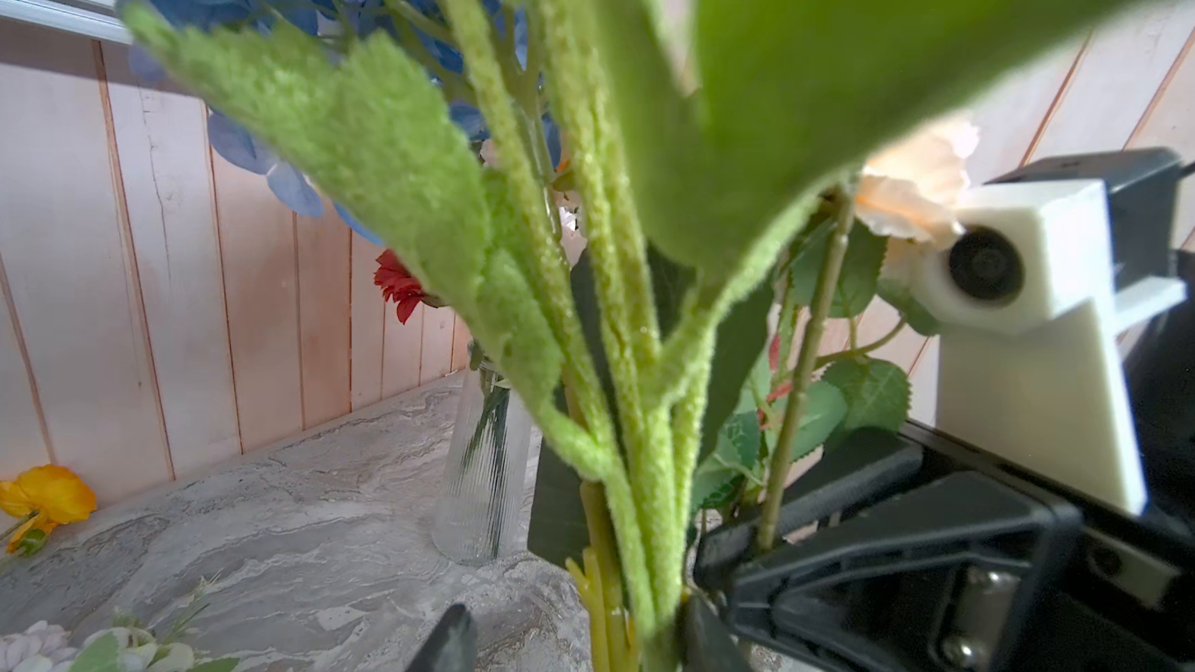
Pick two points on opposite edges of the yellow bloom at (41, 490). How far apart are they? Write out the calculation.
Physical size ≈ 4.9 cm
Endpoints: (35, 468), (53, 529)
Size in pixels = √((53 - 35)² + (529 - 468)²) = 64 px
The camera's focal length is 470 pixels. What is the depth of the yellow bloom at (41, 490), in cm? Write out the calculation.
Depth = focal length × physical size / size in pixels = 470 × 4.9 / 64 = 36.0 cm
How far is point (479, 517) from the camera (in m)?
0.446
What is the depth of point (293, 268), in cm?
51.8
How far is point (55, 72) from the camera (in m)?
0.331
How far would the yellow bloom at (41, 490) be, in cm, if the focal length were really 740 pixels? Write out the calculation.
Depth = focal length × physical size / size in pixels = 740 × 4.9 / 64 = 56.7 cm
